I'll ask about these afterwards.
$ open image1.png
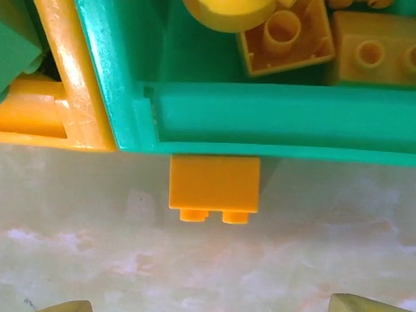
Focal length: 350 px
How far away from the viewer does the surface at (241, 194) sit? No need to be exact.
about 0.12 meters
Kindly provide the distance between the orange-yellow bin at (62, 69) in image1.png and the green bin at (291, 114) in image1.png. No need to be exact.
about 0.07 meters
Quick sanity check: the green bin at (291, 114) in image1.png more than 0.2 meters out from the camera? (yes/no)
no
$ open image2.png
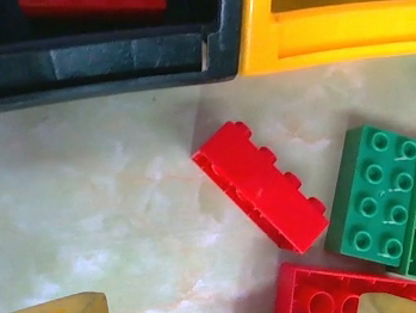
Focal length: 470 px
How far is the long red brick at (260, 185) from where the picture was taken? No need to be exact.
about 0.20 meters
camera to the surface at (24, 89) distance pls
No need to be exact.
about 0.19 meters
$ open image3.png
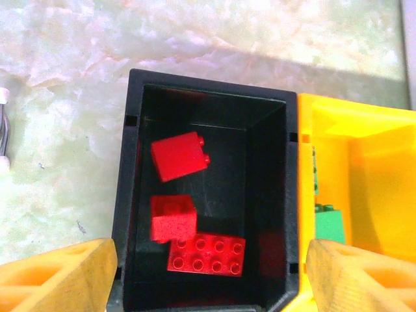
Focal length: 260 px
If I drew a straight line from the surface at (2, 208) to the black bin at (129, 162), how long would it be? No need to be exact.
about 0.13 meters
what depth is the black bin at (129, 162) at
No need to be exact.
about 0.16 meters
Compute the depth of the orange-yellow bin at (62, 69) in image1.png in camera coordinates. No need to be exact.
about 0.10 meters
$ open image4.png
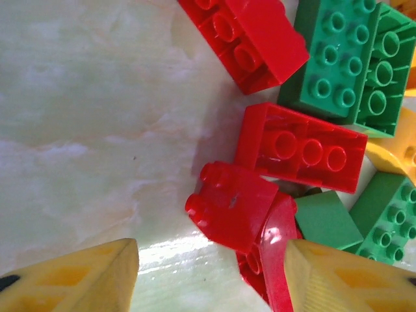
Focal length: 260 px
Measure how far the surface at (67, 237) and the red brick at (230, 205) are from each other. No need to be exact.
about 0.07 meters
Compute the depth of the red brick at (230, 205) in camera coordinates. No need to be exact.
about 0.10 meters
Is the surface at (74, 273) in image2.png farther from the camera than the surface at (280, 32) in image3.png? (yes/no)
no
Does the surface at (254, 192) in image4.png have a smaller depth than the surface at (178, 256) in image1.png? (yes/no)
yes
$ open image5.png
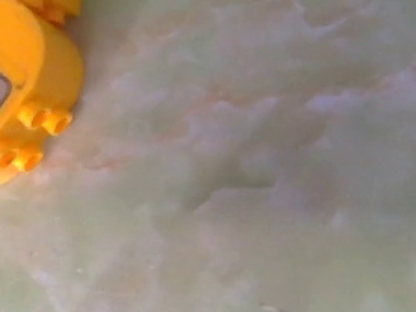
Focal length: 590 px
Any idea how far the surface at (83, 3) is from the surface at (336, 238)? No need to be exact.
about 0.12 meters
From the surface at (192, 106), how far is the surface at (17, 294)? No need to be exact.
about 0.09 meters
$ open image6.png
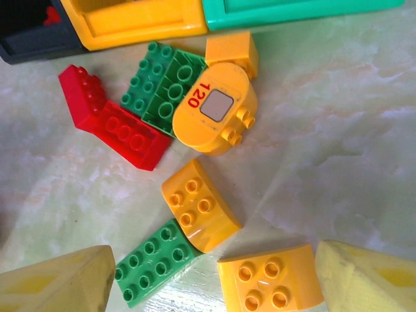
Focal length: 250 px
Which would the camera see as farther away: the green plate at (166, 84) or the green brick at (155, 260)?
the green plate
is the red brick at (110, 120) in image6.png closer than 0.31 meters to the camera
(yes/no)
yes
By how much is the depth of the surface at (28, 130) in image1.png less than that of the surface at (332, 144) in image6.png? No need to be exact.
0.04 meters
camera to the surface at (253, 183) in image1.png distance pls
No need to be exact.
about 0.12 meters
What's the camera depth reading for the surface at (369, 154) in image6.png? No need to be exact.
about 0.16 meters
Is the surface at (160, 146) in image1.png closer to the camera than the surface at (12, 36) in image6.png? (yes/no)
yes
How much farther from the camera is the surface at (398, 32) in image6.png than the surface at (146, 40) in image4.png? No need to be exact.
0.05 meters
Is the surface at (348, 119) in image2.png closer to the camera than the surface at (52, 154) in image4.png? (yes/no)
no
